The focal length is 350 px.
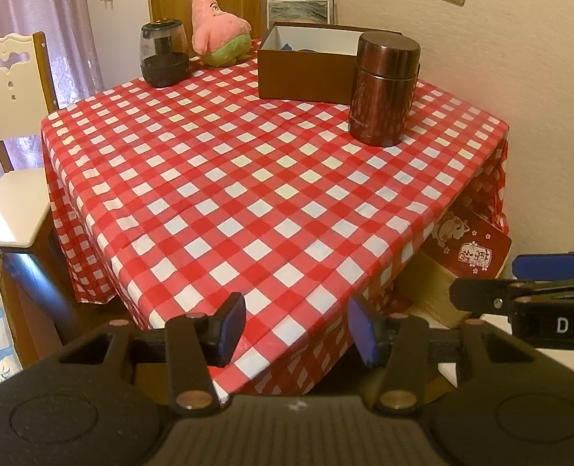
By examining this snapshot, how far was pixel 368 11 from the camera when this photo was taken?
2.725 ft

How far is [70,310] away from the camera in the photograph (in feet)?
3.729

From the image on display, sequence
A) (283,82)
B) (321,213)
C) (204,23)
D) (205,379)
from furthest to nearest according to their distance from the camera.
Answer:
(204,23) → (283,82) → (321,213) → (205,379)

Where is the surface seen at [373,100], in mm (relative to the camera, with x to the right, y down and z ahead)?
(147, -225, 547)

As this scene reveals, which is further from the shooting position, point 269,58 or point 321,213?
point 269,58

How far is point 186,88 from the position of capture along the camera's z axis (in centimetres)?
76.9

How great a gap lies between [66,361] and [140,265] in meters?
0.377

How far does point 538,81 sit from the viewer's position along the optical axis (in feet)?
1.948

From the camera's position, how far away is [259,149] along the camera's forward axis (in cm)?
59.9

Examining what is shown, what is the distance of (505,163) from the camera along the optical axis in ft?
2.515

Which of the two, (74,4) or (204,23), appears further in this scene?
(74,4)

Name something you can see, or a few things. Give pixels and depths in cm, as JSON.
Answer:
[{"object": "red-checked table", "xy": [232, 181], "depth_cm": 53.7}, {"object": "brown metal canister", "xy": [383, 88], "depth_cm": 52.6}, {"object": "pink star-shaped plush toy", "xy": [216, 27], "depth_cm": 76.3}, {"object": "dark jar-like appliance", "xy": [163, 56], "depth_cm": 74.1}, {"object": "open brown box", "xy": [307, 60], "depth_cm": 64.3}, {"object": "white chair", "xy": [16, 113], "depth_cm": 92.2}]

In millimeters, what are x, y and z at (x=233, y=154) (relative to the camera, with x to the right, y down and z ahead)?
(-93, -135, 587)

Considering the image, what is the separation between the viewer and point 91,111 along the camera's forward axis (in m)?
0.699

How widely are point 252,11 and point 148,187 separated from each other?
0.763 metres

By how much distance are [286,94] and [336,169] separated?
257 millimetres

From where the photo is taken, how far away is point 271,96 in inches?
28.37

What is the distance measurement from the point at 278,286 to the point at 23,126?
1191 mm
